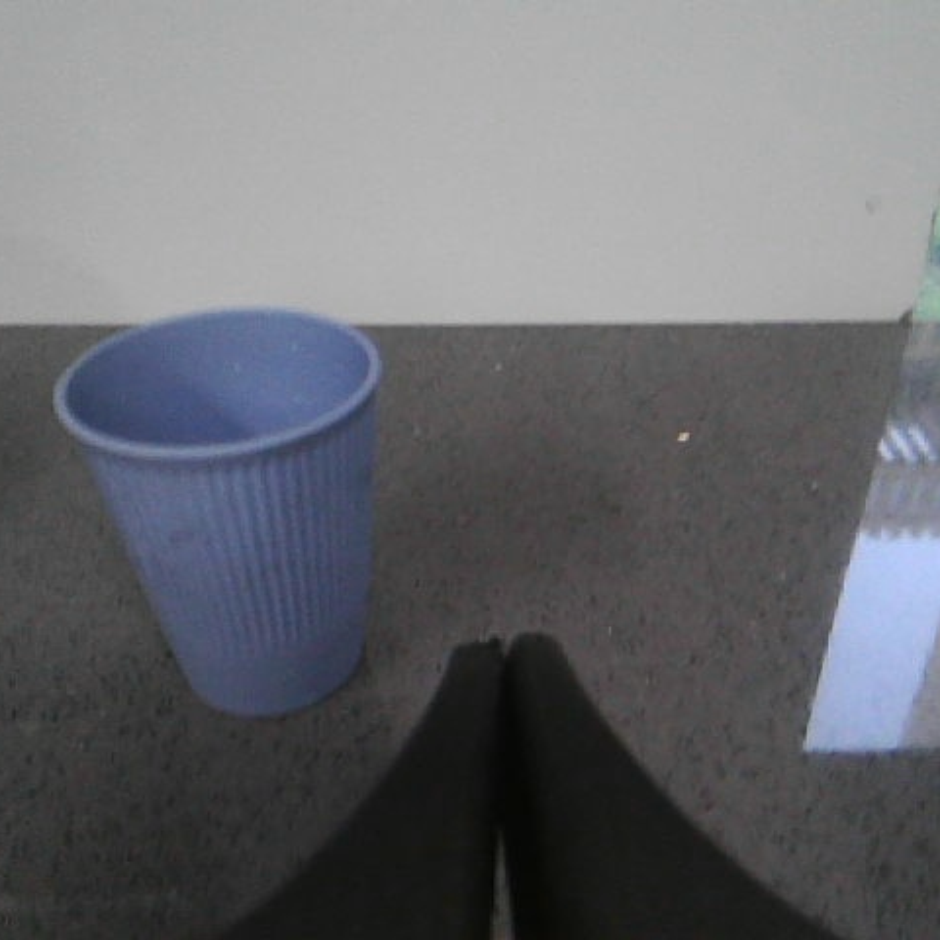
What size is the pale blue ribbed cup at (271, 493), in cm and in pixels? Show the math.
Actual size ≈ 11.7 cm
Endpoints: (186, 318), (355, 667)
Apparent size = √((355 − 186)² + (667 − 318)²) = 388 px
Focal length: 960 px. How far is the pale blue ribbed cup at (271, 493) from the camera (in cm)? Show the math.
Depth = focal length × actual size ÷ apparent size = 960 × 11.7 ÷ 388 = 28.9 cm
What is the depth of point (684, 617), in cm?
33.0
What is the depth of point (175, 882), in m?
0.246
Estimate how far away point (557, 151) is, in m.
0.485
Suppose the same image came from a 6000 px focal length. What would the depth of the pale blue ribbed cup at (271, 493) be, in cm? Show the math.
Depth = focal length × actual size ÷ apparent size = 6000 × 11.7 ÷ 388 = 180.9 cm
